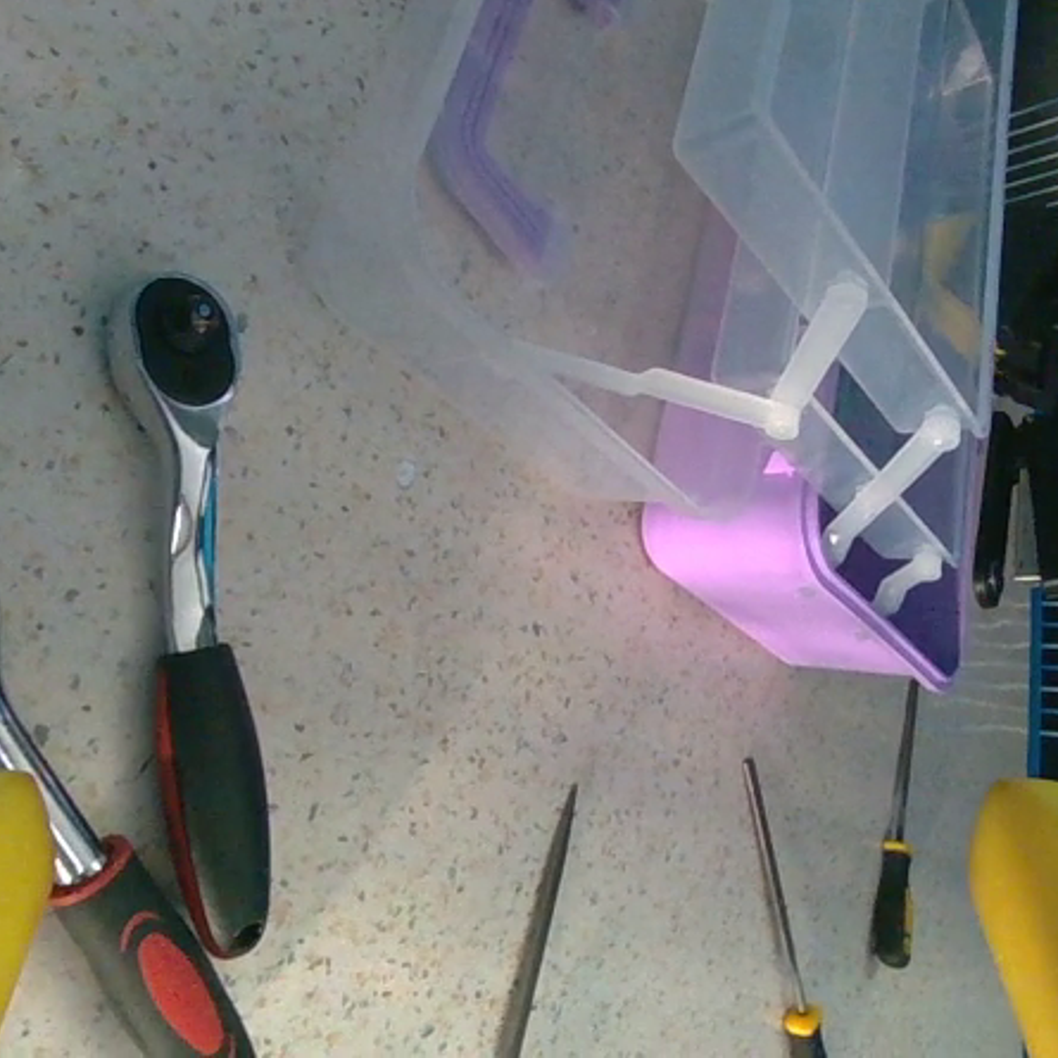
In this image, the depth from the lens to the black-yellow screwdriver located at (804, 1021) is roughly 15.6 inches.
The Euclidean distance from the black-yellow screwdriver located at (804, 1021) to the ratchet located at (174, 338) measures 15.2 inches.
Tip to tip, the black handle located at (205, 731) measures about 2.6 inches.
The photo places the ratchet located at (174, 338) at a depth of 7.8 inches.
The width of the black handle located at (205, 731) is 0.8 inches.
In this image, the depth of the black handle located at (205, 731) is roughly 7.8 inches.
